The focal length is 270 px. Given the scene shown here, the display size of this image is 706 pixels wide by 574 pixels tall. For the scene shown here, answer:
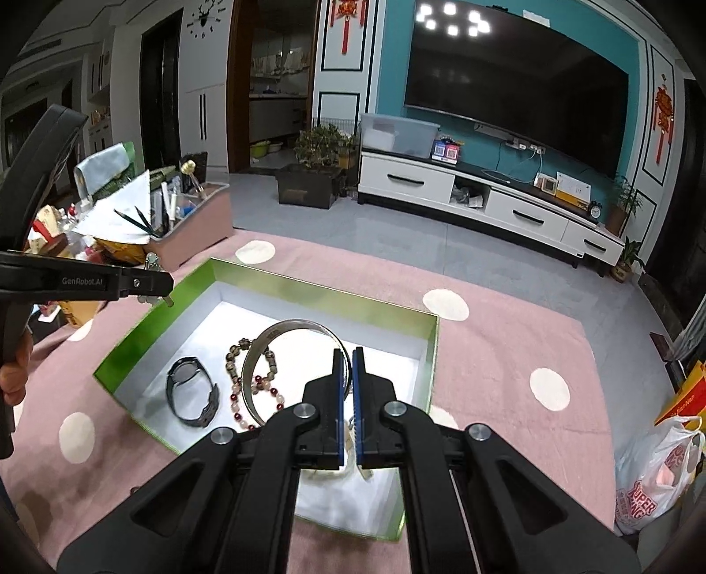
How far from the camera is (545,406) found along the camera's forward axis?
9.66 inches

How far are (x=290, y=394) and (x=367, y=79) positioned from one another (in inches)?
80.20

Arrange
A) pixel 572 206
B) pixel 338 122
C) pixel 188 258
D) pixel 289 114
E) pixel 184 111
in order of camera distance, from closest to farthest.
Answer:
pixel 188 258
pixel 572 206
pixel 338 122
pixel 184 111
pixel 289 114

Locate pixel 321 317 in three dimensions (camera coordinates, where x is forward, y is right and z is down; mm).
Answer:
(305, -32, 34)

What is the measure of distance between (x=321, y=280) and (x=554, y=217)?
172.6cm

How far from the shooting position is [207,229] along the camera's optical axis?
1.452ft

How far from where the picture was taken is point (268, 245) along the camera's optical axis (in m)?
0.48

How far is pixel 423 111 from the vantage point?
5.131 ft

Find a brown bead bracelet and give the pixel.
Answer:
(234,352)

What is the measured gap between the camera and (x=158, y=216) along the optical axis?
386 mm

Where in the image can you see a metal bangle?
(265, 353)

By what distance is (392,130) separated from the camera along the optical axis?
4.828 feet

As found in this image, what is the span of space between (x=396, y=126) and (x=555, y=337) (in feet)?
5.05

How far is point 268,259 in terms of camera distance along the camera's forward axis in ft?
1.46

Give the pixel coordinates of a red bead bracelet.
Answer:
(269, 393)

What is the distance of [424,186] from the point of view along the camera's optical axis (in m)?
1.60

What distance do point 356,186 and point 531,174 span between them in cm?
131.0

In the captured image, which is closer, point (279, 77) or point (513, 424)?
point (513, 424)

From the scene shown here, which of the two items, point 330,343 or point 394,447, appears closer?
point 394,447

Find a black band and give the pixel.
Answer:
(192,393)

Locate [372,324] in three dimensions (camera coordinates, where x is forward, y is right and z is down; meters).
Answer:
(0.288, 0.024, 0.040)
